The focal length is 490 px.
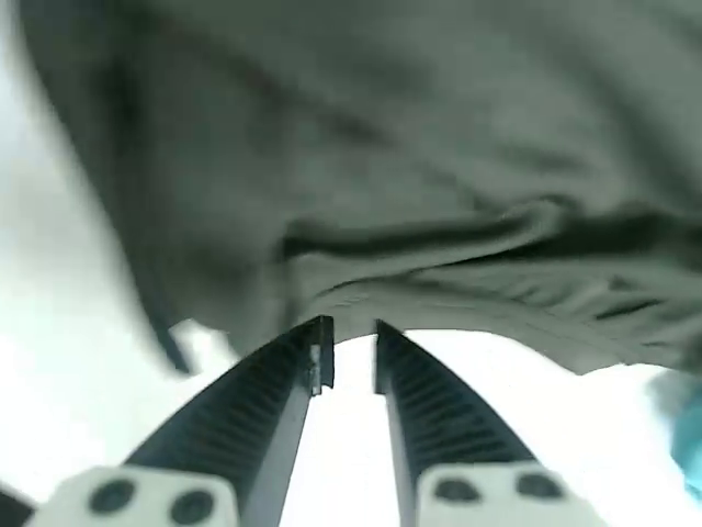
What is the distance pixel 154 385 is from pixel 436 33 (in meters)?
0.175

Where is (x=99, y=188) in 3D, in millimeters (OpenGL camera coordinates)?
(-91, 26, -172)

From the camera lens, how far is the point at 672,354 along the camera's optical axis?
0.193 meters

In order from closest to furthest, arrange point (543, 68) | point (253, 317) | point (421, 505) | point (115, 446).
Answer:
1. point (421, 505)
2. point (543, 68)
3. point (253, 317)
4. point (115, 446)

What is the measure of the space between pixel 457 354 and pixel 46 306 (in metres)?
0.163

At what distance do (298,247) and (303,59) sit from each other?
63 mm

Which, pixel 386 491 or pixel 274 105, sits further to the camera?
pixel 386 491

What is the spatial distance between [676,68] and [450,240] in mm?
85

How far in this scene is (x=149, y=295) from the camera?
0.625 feet

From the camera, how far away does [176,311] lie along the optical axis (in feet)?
0.634

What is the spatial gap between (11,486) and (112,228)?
16.2cm

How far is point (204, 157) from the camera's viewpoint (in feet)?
0.545

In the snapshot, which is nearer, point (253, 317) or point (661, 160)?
point (661, 160)

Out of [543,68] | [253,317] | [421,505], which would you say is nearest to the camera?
[421,505]

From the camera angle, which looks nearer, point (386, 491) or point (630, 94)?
point (630, 94)

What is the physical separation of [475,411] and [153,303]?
0.463ft

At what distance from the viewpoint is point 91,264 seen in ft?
0.607

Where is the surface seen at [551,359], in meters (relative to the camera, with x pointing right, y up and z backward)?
(0.075, -0.038, -0.196)

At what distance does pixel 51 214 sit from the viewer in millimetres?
177

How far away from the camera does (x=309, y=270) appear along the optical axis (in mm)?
182

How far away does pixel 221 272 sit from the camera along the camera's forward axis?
7.27 inches

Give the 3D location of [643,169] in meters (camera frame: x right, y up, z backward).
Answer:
(0.092, 0.031, -0.162)

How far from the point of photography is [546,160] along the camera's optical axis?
6.38 inches
